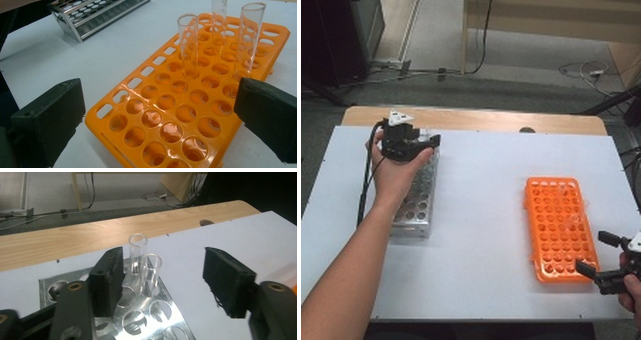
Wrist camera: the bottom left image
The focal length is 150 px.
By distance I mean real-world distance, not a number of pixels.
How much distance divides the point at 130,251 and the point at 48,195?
1832mm

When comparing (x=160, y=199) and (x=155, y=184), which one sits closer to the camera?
(x=160, y=199)

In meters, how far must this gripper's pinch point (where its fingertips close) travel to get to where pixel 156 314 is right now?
0.047

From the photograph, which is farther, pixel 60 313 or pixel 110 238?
pixel 110 238

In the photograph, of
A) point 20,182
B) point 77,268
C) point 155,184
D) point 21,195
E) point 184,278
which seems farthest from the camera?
point 155,184

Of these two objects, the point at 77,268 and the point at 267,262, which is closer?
the point at 77,268

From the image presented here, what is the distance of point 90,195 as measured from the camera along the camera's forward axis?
63.80 inches

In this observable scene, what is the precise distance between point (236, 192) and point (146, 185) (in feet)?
3.850

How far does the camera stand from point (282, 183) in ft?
3.021

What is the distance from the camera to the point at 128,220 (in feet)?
1.168

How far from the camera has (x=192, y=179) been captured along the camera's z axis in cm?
163.0

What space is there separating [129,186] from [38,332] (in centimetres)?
208.7

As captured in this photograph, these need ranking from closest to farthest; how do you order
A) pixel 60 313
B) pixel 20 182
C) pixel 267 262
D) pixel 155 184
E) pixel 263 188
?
pixel 60 313, pixel 267 262, pixel 263 188, pixel 20 182, pixel 155 184

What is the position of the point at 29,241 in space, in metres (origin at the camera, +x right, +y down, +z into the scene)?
(-0.212, -0.026, 0.269)

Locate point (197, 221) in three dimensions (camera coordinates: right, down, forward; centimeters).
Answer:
(13.0, -8.9, 39.9)

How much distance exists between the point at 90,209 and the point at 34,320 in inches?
62.17

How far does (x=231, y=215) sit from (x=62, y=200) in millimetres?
1591

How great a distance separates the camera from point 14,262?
23.6cm

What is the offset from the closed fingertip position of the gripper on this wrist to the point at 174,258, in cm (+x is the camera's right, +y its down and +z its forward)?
(3.7, 0.4, 15.8)

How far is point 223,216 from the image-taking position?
0.439 m

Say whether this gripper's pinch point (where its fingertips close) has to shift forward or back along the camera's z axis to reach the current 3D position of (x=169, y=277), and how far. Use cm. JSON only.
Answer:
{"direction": "forward", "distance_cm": 12.8}

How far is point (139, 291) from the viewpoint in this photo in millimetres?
134

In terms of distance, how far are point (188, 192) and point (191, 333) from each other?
1.856 m

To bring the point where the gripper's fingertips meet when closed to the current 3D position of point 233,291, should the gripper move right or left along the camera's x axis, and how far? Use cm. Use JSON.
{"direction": "right", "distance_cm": 3.3}

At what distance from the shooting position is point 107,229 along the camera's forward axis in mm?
322

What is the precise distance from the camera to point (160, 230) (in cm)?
34.8

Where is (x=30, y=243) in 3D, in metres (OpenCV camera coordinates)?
(-0.208, -0.023, 0.267)
